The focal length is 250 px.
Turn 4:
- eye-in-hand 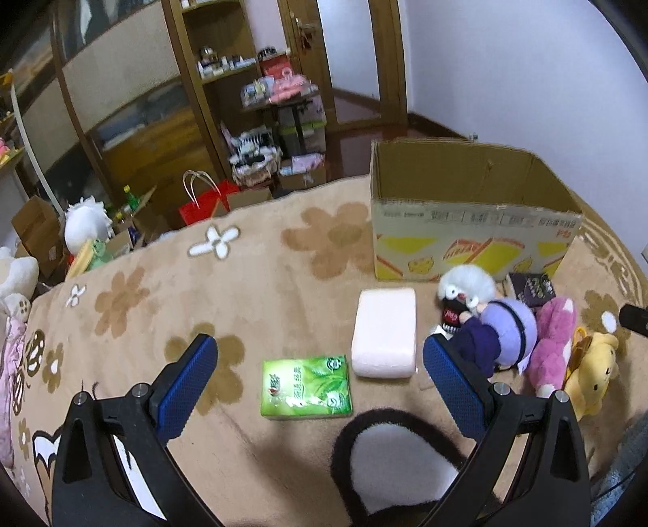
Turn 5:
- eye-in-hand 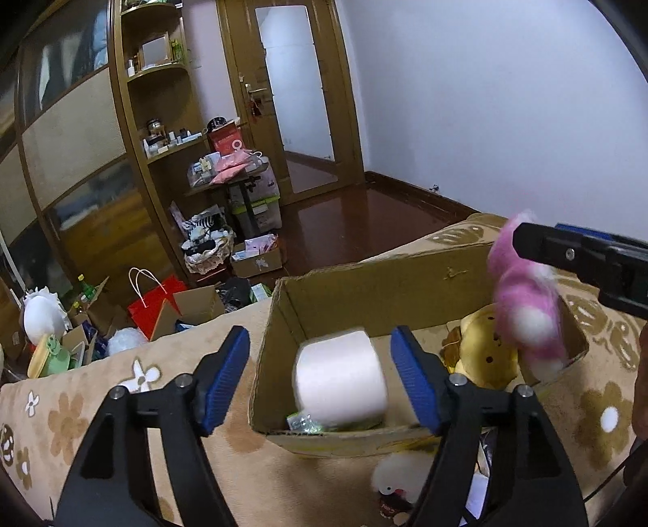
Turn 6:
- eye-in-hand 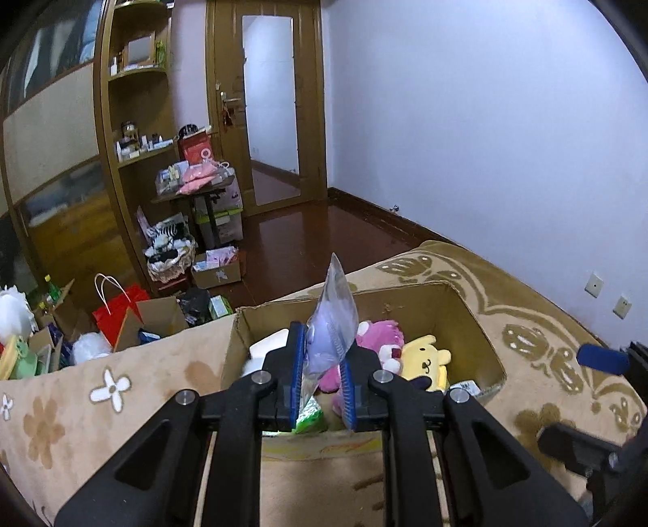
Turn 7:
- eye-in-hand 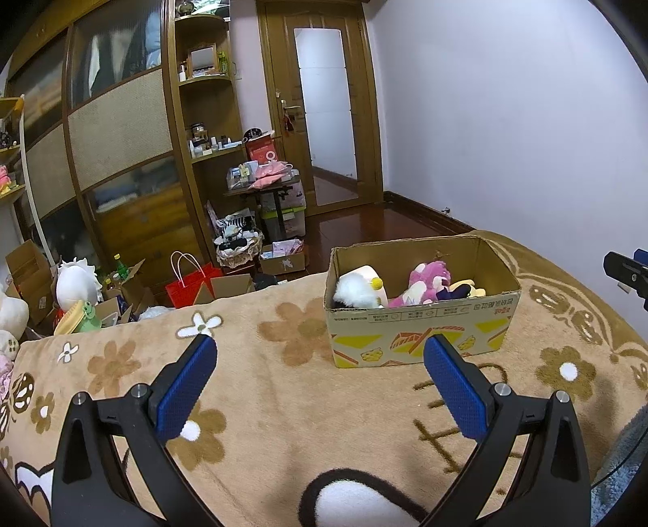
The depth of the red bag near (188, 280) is 0.872 meters.
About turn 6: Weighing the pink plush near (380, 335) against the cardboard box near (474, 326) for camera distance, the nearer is the cardboard box.
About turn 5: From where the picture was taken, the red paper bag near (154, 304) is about 0.680 meters away.
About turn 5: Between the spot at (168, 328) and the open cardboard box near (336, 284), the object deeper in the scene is the spot at (168, 328).
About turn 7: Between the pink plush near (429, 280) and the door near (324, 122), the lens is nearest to the pink plush.
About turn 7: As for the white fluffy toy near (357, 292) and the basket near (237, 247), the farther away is the basket.
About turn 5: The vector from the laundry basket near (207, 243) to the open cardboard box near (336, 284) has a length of 1.034 meters.
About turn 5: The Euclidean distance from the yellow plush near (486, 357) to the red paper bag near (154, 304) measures 0.857 meters.
